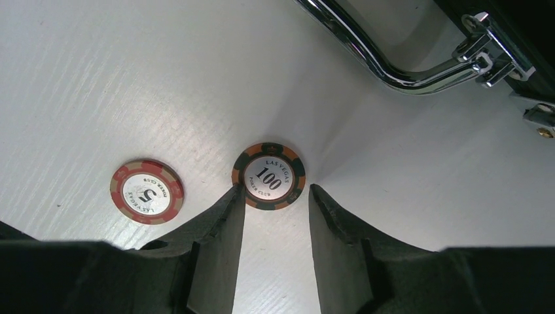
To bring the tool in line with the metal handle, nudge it right.
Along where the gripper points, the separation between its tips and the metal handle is 12 mm.
